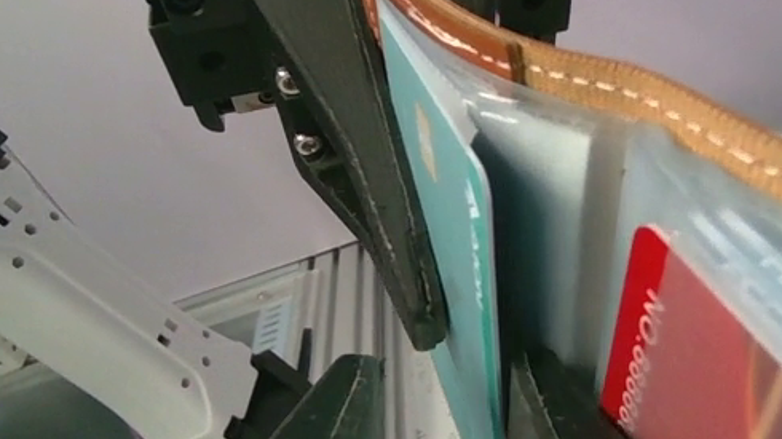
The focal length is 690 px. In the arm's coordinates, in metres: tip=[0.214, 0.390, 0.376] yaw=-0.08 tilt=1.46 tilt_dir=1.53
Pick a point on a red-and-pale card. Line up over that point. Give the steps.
Red-and-pale card: pixel (707, 403)
Going straight down, the gripper lands at: (461, 402)
Gap right in the image ≈ 0.031 m
Gap up in the image ≈ -0.021 m
Image right, in the arm's axes = (cos(yaw), sin(yaw)) = (cos(-0.08), sin(-0.08)) = (0.997, -0.080)
Image up, in the arm's axes = (-sin(yaw), cos(yaw)) = (0.080, 0.997)
Move = gap right × image right + gap up × image up = 0.031 × (0.997, -0.080) + (-0.021) × (0.080, 0.997) = (0.029, -0.023) m
Goal = tip + move = (0.214, 0.390) + (0.029, -0.023) = (0.243, 0.367) m
Distance to move = √(0.029² + (-0.023)²) = 0.037 m
Lined up to begin with (within 0.02 m)? 0.037 ≥ 0.02, so no
